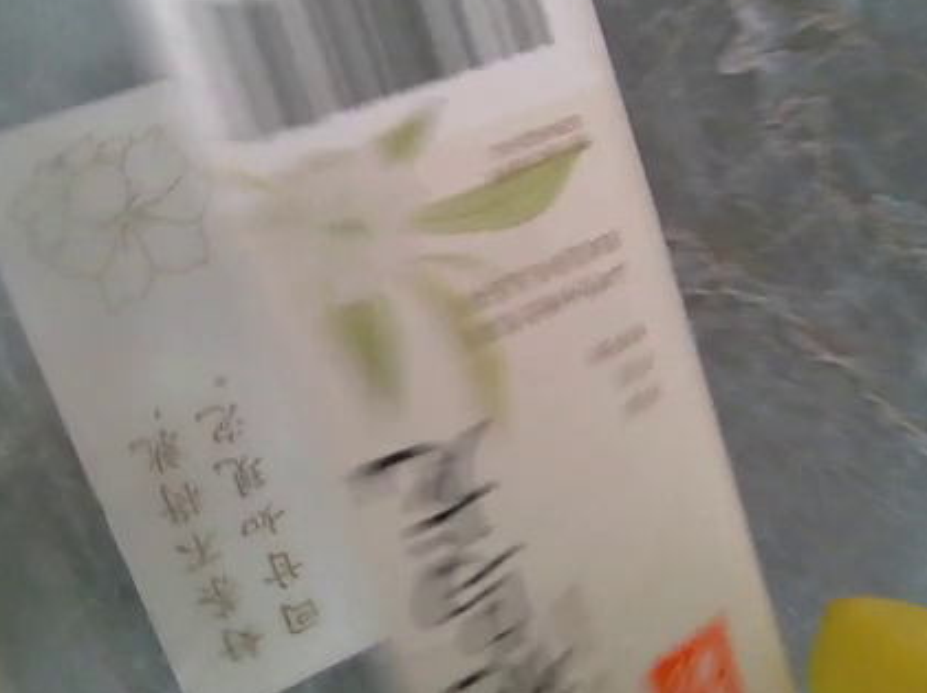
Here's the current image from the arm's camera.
(1) How wide does the white flower label at (86, 196) measure in millimeters? Format: JSON
Solution: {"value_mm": 27}
(2) How long is the white flower label at (86, 196) please in millimeters? Format: JSON
Solution: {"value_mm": 81}
(3) What's the distance from my viewpoint to the white flower label at (86, 196) in millimeters? Format: JSON
Solution: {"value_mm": 107}
